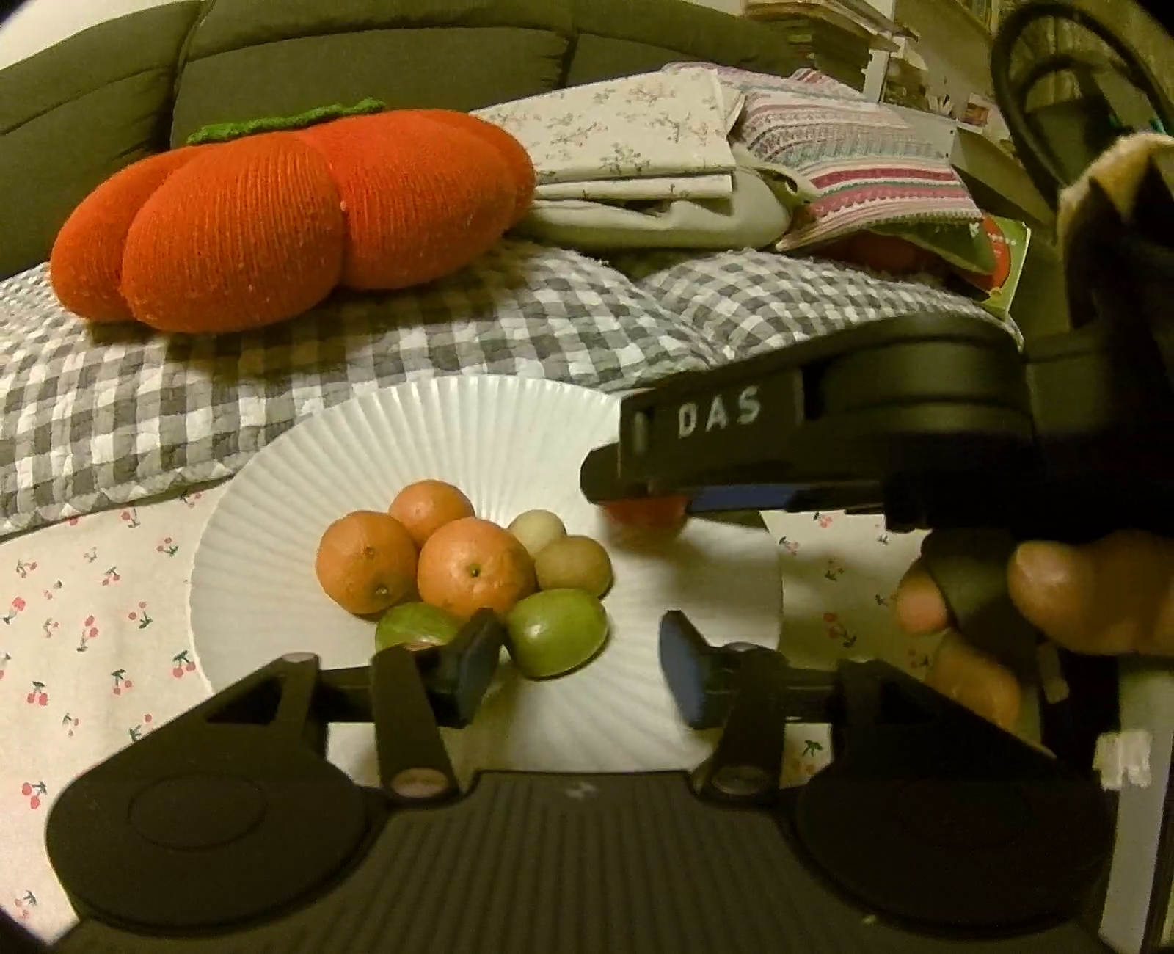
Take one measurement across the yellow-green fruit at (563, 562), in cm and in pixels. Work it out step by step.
Real size ≈ 2.8 cm
Opposite edges: (536, 559), (612, 569)
Apparent size = √((612 − 536)² + (569 − 559)²) = 77 px
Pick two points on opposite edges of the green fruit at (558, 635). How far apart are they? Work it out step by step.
Real size ≈ 2.7 cm
Opposite edges: (539, 593), (573, 668)
Apparent size = √((573 − 539)² + (668 − 593)²) = 82 px
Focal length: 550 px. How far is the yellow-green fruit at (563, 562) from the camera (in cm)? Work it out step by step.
Distance = focal length × real size ÷ apparent size = 550 × 2.8 ÷ 77 = 20.0 cm
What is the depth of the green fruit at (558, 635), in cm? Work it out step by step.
Distance = focal length × real size ÷ apparent size = 550 × 2.7 ÷ 82 = 18.1 cm
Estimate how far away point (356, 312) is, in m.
0.29
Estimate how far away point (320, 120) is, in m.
0.26
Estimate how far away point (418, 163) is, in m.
0.25
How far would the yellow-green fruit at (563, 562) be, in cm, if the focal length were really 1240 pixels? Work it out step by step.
Distance = focal length × real size ÷ apparent size = 1240 × 2.8 ÷ 77 = 45.1 cm
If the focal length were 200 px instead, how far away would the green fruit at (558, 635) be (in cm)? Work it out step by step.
Distance = focal length × real size ÷ apparent size = 200 × 2.7 ÷ 82 = 6.6 cm
